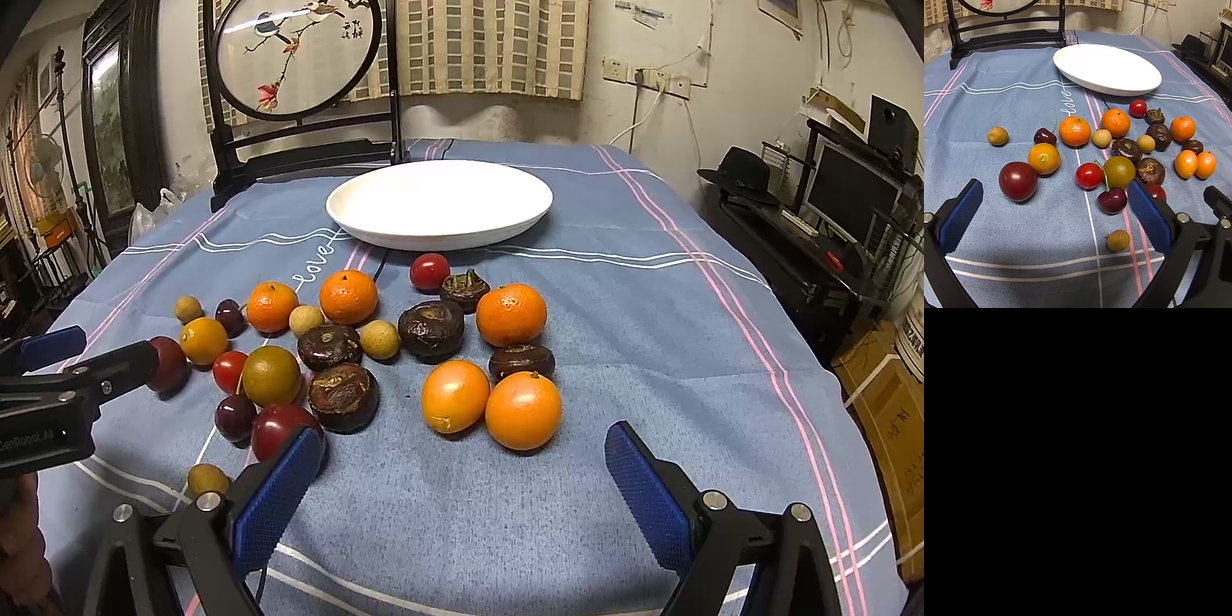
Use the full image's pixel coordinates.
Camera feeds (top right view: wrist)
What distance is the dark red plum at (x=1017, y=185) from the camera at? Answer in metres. 0.161m.
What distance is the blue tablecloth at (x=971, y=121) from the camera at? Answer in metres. 0.268m.
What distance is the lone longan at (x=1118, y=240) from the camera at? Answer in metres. 0.130m.
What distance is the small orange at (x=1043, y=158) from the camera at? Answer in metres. 0.183m.
